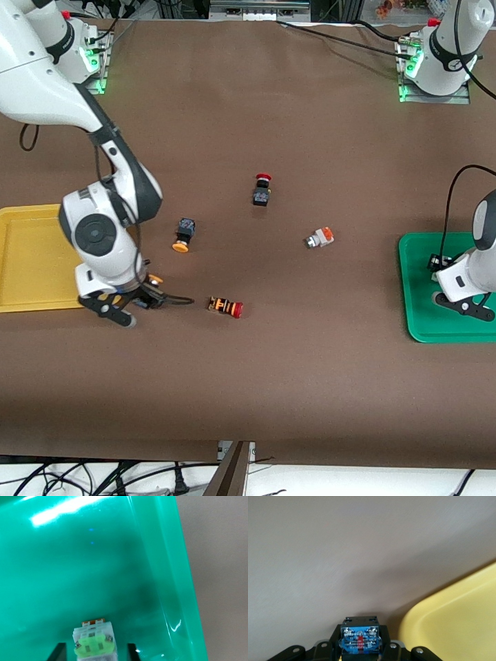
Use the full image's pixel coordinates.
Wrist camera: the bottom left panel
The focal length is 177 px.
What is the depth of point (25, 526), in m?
0.15
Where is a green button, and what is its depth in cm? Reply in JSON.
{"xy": [93, 649], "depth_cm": 15.7}
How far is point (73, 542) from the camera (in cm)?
15.4
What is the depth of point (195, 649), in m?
0.17
